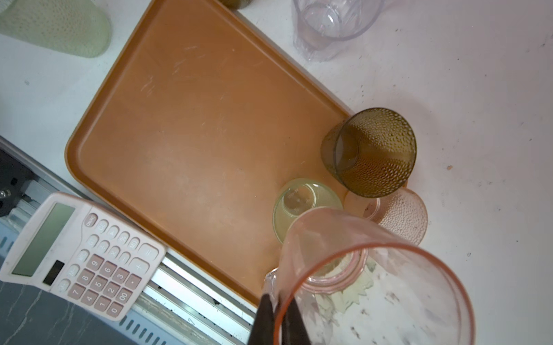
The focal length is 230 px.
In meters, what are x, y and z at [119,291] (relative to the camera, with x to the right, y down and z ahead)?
(-0.208, 0.148, 0.299)

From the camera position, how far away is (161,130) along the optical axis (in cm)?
29.2

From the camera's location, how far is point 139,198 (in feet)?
0.990

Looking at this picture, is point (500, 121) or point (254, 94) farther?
point (500, 121)

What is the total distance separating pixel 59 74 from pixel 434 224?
1.733 ft

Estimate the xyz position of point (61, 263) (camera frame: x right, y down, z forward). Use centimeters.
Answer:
(-26.6, 10.5, 27.9)

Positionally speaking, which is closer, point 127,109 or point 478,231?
point 127,109

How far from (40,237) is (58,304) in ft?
0.372

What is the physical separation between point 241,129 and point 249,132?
11mm

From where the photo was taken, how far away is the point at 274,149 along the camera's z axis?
11.87 inches

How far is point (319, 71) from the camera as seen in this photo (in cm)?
29.6

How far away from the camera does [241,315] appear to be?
331 millimetres

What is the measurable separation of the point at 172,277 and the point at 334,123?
300 mm

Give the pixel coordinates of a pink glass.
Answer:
(374,290)

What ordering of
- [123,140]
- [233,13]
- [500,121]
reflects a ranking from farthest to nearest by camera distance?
[500,121]
[123,140]
[233,13]

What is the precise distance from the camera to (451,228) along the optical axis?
1.076 ft

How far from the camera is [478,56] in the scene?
30.1 centimetres

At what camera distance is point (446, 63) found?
0.987 feet
